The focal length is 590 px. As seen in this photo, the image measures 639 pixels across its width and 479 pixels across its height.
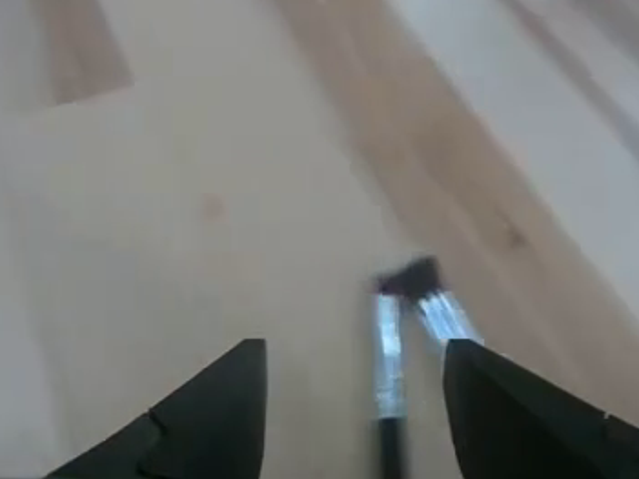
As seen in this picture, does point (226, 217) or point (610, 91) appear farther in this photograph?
point (610, 91)

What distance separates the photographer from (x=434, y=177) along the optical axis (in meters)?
0.17

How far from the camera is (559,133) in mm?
176

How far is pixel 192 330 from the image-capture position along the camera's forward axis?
138 mm

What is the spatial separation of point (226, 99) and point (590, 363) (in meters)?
0.12

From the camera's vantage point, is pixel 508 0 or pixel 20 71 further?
pixel 508 0

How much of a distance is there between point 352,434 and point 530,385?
0.175 feet

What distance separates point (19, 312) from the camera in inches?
5.42

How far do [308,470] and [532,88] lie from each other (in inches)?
5.23

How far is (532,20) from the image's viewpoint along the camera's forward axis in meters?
0.20

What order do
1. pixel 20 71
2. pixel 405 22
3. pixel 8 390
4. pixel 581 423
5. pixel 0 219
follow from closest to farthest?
1. pixel 581 423
2. pixel 8 390
3. pixel 0 219
4. pixel 20 71
5. pixel 405 22

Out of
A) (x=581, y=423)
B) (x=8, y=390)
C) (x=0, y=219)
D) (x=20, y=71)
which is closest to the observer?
(x=581, y=423)

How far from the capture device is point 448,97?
181 mm

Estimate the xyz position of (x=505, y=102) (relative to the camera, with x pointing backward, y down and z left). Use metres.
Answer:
(-0.181, -0.041, -0.056)

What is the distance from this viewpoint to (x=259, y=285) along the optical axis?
0.14 meters

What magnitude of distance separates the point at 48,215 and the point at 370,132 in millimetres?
91

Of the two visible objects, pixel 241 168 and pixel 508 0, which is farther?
pixel 508 0

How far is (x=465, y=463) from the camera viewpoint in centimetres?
9.5

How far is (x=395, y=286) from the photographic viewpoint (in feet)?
0.48

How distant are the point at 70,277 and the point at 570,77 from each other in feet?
0.52

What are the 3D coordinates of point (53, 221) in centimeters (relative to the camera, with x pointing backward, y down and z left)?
(-15.1, -0.5, 6.8)

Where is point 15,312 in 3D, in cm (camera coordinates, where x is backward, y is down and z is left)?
(-13.8, 1.7, 7.2)

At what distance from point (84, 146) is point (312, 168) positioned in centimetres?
6.3
